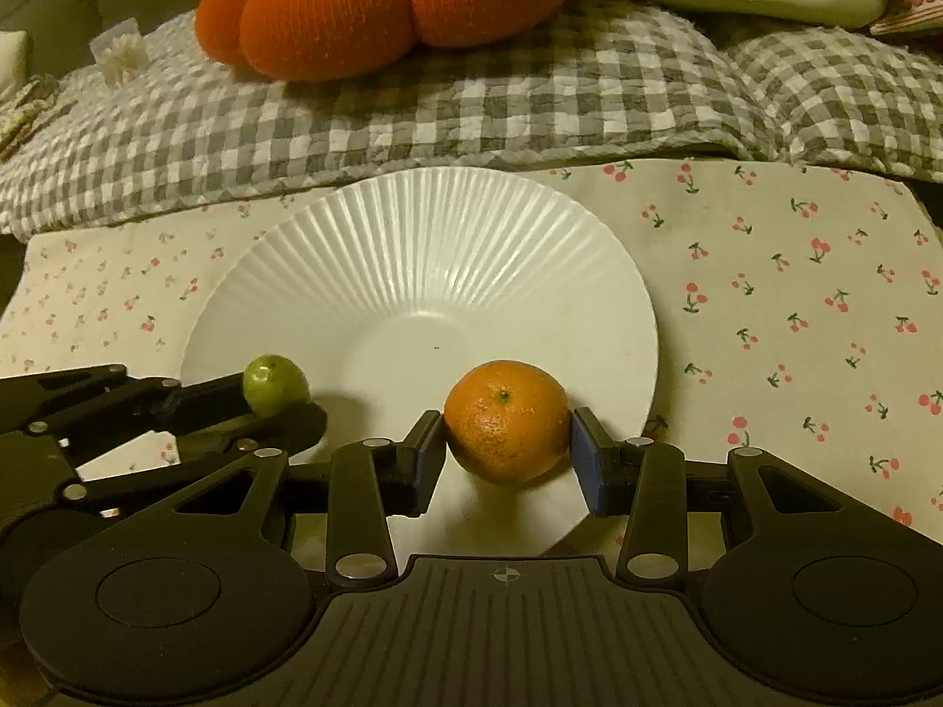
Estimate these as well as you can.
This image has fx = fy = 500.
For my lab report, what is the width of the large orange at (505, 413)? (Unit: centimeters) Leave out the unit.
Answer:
3.4
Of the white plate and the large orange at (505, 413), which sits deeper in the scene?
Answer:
white plate
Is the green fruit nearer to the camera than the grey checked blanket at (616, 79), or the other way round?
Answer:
green fruit
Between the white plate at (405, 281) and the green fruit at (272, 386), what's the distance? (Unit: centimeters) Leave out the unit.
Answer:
9.8
